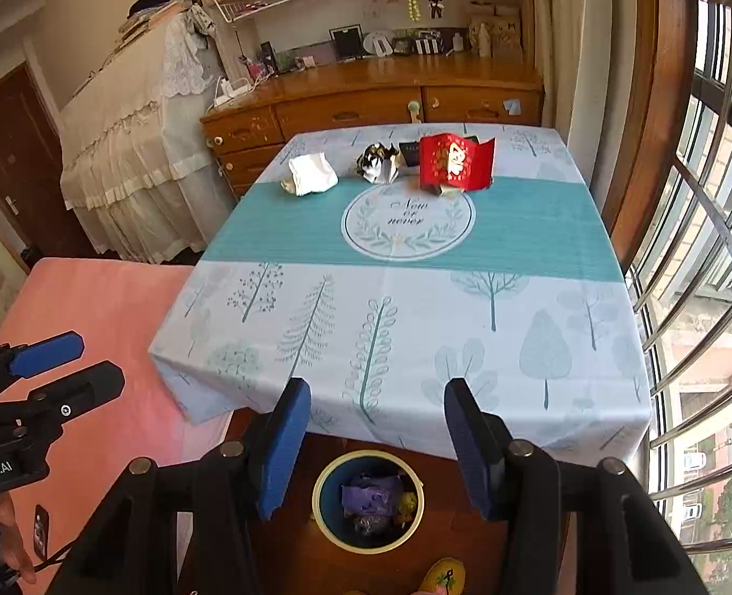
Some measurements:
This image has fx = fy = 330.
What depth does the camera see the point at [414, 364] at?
approximately 13.4 inches
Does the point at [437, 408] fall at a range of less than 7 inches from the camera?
no
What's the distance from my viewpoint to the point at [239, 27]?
approximately 39.2 inches
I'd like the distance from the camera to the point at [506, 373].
approximately 12.2 inches
